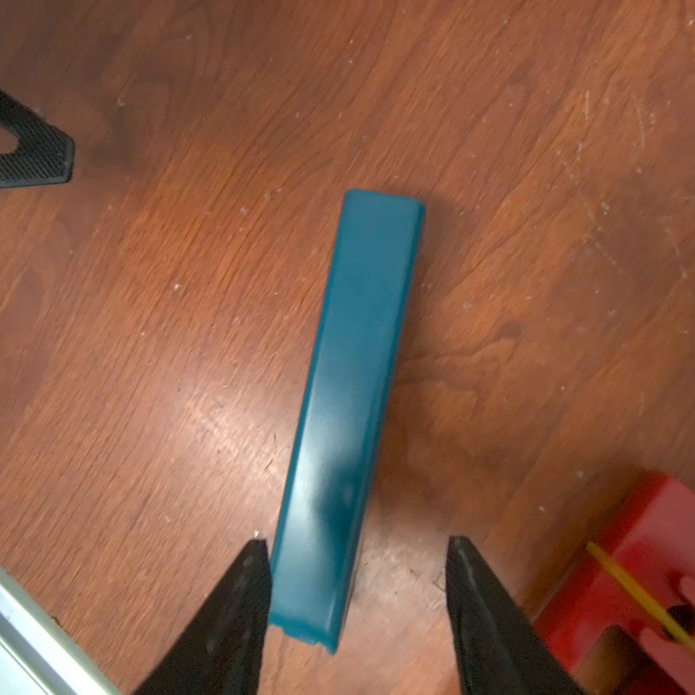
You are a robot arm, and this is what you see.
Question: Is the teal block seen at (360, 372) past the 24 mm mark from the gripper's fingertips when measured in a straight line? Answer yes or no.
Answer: Yes

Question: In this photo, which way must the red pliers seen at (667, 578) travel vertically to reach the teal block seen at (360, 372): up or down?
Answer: Up

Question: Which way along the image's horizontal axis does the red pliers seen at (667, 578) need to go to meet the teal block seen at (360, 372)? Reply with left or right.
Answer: Left

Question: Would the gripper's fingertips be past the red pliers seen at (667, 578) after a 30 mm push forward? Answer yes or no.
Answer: Yes

